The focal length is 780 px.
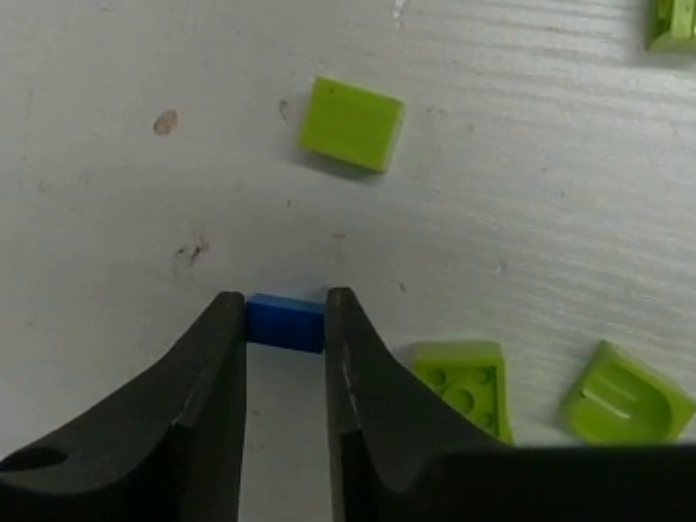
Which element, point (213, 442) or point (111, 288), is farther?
point (111, 288)

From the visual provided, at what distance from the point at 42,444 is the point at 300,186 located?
0.085m

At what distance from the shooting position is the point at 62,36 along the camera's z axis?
0.156m

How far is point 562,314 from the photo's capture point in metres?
0.150

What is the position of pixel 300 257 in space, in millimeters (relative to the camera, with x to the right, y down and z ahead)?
(-9, -1, 155)

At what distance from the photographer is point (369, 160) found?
13.6 cm

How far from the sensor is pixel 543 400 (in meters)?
0.152

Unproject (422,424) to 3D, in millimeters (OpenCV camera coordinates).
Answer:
(8, 17, 84)

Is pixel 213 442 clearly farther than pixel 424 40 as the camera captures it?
No

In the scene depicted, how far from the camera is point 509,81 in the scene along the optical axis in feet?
0.480

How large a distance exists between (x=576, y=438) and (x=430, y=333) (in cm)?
3.4

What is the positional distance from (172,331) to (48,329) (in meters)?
0.028

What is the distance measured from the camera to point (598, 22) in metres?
0.143

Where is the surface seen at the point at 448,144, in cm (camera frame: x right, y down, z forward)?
(1.9, -2.2, 14.9)

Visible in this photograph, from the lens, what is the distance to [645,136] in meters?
0.144

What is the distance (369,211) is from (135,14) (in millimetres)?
62

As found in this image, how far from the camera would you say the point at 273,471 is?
16.1 cm

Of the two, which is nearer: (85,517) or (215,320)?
(85,517)

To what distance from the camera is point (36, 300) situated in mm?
163

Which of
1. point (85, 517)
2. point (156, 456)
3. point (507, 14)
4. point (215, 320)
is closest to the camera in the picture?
point (85, 517)

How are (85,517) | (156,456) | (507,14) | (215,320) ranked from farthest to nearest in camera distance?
(507,14) → (215,320) → (156,456) → (85,517)

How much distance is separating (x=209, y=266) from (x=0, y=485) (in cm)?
11.9

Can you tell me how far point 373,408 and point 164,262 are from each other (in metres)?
0.082
